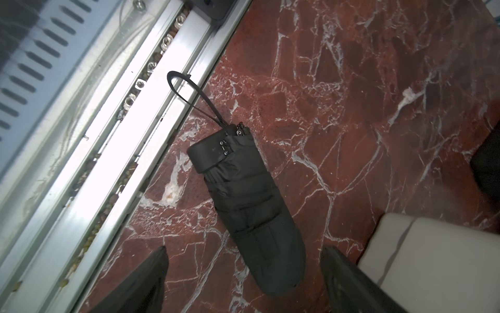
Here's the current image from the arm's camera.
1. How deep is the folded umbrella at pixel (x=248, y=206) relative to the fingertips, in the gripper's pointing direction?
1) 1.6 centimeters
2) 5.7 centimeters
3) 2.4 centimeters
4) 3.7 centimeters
2
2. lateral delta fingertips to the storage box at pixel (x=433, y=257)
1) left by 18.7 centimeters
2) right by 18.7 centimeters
2
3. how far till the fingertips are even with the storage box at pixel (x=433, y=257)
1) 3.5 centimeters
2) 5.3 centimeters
2
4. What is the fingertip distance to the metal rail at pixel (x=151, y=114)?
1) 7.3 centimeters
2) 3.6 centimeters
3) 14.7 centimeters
3
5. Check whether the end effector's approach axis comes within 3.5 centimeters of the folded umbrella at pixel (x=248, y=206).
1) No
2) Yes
2
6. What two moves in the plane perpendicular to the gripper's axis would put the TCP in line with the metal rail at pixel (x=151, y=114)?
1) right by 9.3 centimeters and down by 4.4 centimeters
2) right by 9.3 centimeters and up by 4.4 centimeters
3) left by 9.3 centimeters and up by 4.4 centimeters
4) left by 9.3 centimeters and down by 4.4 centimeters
3
